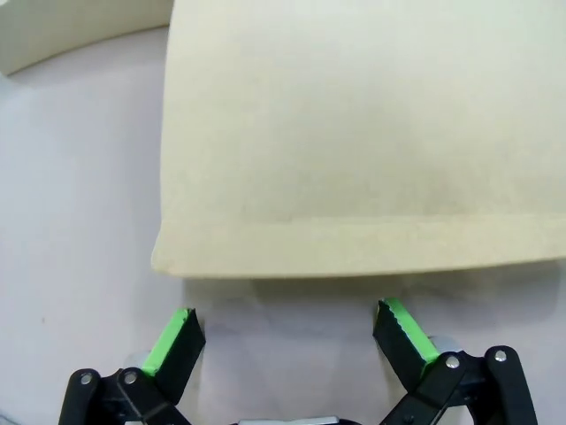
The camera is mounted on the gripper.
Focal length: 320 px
**How far off is the box near x=355, y=141 from whoever took this picture (mm)?**
~111 mm

**Estimate the distance between the camera and the surface at x=428, y=261. Use mm.**
~100 mm

**Depth estimate for the surface at x=321, y=58, please. Use mm.**
~114 mm

**How far does the camera sit from the surface at x=280, y=304 (mm)?**
~145 mm

**What is the distance between the camera and the surface at x=348, y=192 (mm)?**
~110 mm

**Need depth of the surface at x=435, y=82 from the camera. Use mm.**
~110 mm

**How far is the surface at x=298, y=262 from me, looking through this camera (mm)?**
~107 mm

